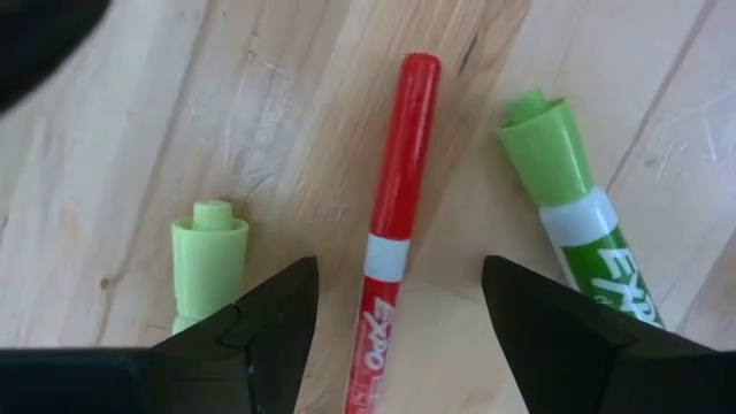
Comparing how far the point at (607,339) and the short light green marker near (208,259) are from the camera, the nearer is the point at (607,339).
Measured from the camera, the point at (451,307) is 111 millimetres away.
The point at (607,339) lies at a distance from the short light green marker near (208,259) of about 85 millimetres.
Relative to the camera, the point at (381,362) sits at a depth of 105 millimetres.
